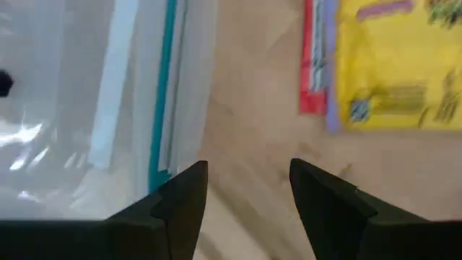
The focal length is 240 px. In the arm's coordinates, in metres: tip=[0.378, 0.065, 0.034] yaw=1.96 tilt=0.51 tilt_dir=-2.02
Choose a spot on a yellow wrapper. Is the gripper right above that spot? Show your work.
Yellow wrapper: pixel (396, 68)
Where the gripper would land: (269, 159)
Offset right in the image ≈ 0.067 m
Offset up in the image ≈ 0.049 m
Image right, in the arm's axes = (cos(yaw), sin(yaw)) = (cos(1.96), sin(1.96)) = (-0.379, 0.925)
Image up, in the arm's axes = (-sin(yaw), cos(yaw)) = (-0.925, -0.379)
Move = offset right × image right + offset up × image up = 0.067 × (-0.379, 0.925) + 0.049 × (-0.925, -0.379) = (-0.071, 0.043) m
Goal = tip + move = (0.378, 0.065) + (-0.071, 0.043) = (0.307, 0.108) m
Distance to move = √((-0.071)² + 0.043²) = 0.083 m
Lined up (within 0.02 m)? 0.083 ≥ 0.02, so no
